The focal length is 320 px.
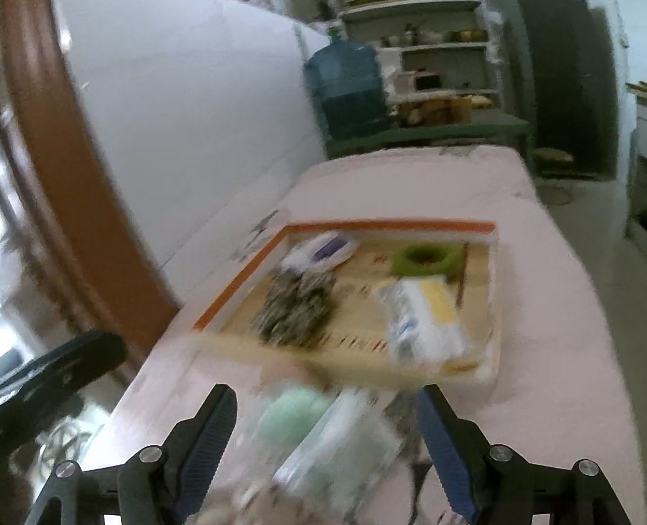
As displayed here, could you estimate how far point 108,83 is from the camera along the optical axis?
0.309m

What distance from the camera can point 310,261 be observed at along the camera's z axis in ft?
1.255

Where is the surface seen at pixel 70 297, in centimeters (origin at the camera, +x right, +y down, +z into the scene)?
(-34.0, 3.4, 32.9)

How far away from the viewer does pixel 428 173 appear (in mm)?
618

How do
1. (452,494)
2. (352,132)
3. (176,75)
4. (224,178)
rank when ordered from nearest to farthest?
1. (452,494)
2. (176,75)
3. (224,178)
4. (352,132)

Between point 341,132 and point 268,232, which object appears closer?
point 268,232

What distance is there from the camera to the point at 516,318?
0.856ft

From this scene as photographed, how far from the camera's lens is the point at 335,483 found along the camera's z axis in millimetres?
155

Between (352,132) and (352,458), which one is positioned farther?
(352,132)

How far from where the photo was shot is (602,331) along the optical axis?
0.693 feet

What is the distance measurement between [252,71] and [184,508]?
856 millimetres

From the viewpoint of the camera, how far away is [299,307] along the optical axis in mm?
311

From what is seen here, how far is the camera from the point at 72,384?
10.6 cm

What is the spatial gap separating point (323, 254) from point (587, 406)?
1.076ft

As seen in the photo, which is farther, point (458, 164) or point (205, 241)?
point (458, 164)

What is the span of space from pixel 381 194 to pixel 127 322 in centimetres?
47.4

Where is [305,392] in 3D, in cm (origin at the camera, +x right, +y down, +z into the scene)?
(-1.3, 8.9, 20.7)

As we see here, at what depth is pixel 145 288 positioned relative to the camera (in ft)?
1.233

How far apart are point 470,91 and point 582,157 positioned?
91.9cm

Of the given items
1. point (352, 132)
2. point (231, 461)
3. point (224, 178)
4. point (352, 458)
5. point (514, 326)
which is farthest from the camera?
point (352, 132)

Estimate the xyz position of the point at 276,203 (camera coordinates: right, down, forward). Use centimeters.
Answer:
(-11.4, -14.5, 76.3)

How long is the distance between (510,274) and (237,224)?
0.478 metres

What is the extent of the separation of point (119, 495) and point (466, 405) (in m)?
0.227
